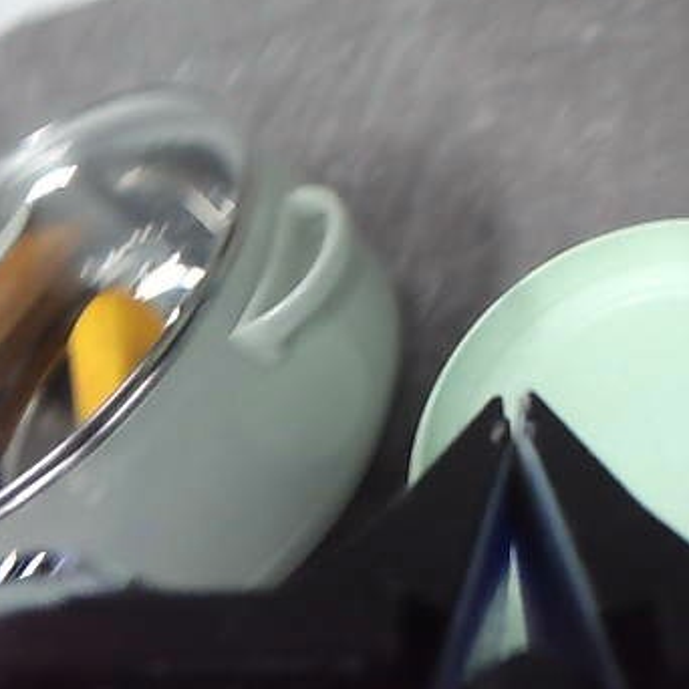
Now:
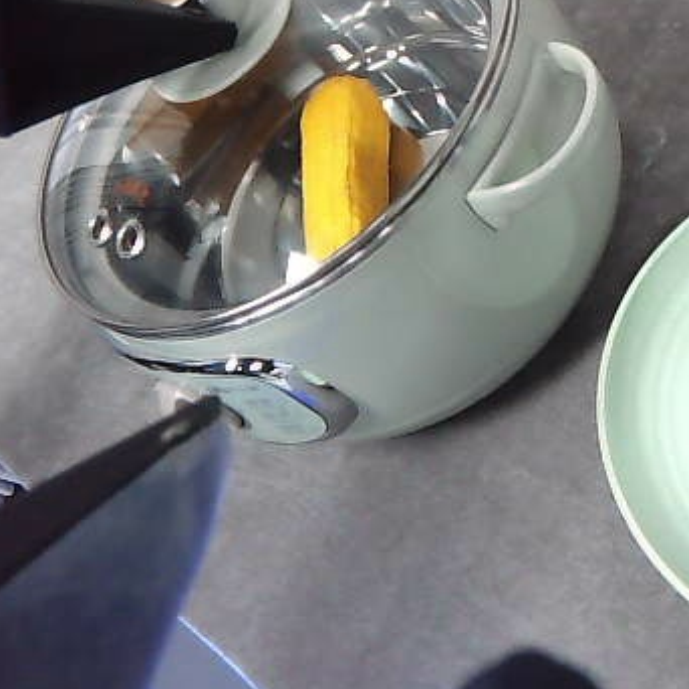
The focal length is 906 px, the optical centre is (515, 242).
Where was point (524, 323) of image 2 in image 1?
[322, 470]
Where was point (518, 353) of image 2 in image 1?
[324, 508]
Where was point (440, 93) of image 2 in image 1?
hidden
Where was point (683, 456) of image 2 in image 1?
hidden
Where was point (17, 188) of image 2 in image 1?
out of view
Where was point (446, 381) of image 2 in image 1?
[249, 552]
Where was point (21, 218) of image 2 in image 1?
out of view
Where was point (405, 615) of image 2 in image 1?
out of view
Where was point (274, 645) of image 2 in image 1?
out of view
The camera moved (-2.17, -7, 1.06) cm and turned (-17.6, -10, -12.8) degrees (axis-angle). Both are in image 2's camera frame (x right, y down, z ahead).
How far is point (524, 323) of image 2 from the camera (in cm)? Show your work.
Same point in image 1: (322, 470)
Lens distortion: small
Corrected for the turn = (322, 470) rotated by (17.6, 10, 12.8) degrees = (472, 158)
Shift in y = 158 - 323 = -165 px
Pixels from centre = 158 - 242 = -84 px
Depth = (focal length * move down - pixels from centre * move ahead) / shift = (906 * (-7) - (-84) * 1.06) / (-165) = (-6342 - (-89.04)) / (-165) = -6252.96 / (-165) = 37.9 cm
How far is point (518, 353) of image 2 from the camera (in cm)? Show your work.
Same point in image 1: (324, 508)
Lens distortion: small
Corrected for the turn = (324, 508) rotated by (17.6, 10, 12.8) degrees = (468, 193)
Shift in y = 193 - 353 = -160 px
Pixels from centre = 193 - 242 = -49 px
Depth = (focal length * move down - pixels from centre * move ahead) / shift = (906 * (-7) - (-49) * 1.06) / (-160) = (-6342 - (-51.94)) / (-160) = -6290.06 / (-160) = 39.3 cm
